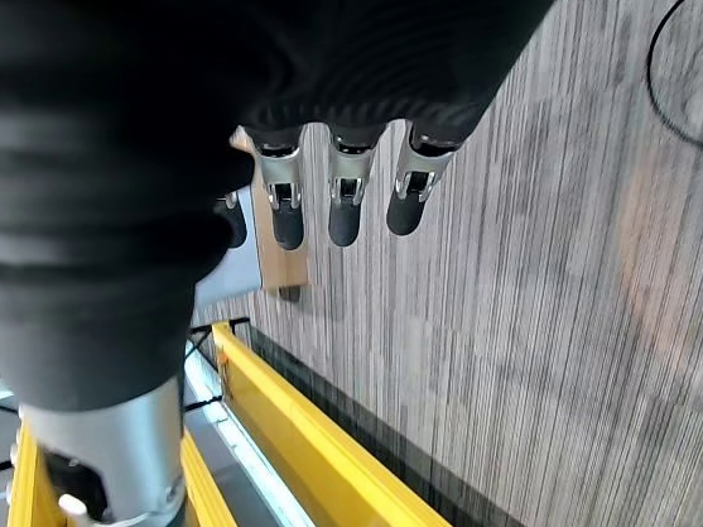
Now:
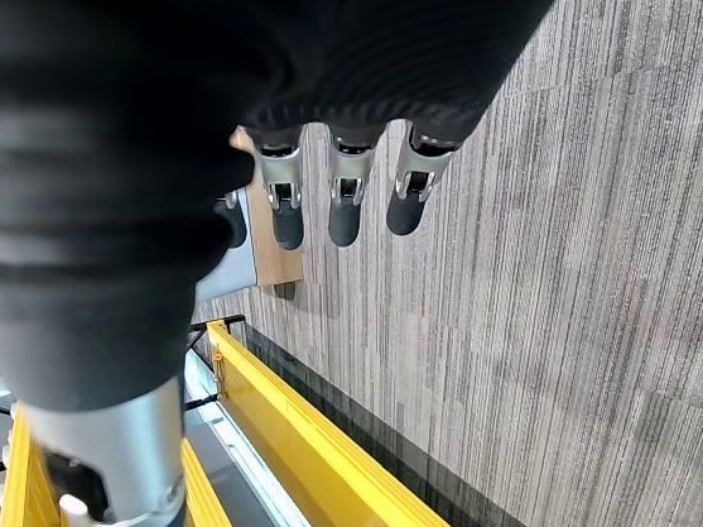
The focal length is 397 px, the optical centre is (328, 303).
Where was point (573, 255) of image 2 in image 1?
[576, 261]
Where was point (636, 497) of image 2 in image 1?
[639, 501]
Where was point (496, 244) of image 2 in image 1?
[500, 249]
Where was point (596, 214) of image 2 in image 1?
[599, 221]
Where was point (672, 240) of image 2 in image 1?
[674, 248]
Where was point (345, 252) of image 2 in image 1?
[349, 255]
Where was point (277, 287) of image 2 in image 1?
[282, 290]
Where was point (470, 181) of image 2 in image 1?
[473, 187]
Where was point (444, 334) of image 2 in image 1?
[448, 338]
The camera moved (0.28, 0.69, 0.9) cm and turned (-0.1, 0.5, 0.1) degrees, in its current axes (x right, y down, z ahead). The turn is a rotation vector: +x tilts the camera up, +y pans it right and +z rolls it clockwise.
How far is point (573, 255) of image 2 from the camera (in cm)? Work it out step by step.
In image 1: (576, 261)
Lens distortion: small
With the camera's turn undone = (576, 261) rotated by (0.1, -0.5, -0.1) degrees = (571, 260)
Parallax in y = 260 - 255 = 5 px, too small to triangulate
Depth by eye ≈ 54.2 cm
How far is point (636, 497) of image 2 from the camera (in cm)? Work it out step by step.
In image 1: (639, 501)
Lens distortion: small
With the camera's turn undone = (639, 501) rotated by (0.1, -0.5, -0.1) degrees = (634, 498)
Parallax in x = 634 - 636 = -2 px, too small to triangulate
Depth by eye ≈ 54.6 cm
